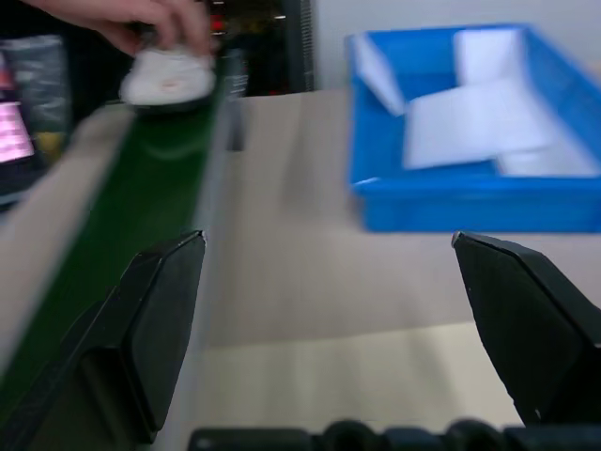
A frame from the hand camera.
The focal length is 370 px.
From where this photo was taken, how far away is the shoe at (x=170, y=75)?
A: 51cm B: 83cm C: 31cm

C

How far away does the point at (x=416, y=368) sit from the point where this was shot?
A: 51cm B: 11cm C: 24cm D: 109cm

C

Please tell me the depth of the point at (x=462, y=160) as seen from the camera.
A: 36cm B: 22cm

A

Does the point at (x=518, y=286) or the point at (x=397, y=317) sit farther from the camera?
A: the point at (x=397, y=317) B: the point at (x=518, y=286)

A

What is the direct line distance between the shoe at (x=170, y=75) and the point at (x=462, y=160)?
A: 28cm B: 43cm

A

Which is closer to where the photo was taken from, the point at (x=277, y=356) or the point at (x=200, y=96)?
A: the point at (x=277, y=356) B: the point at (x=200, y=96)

A

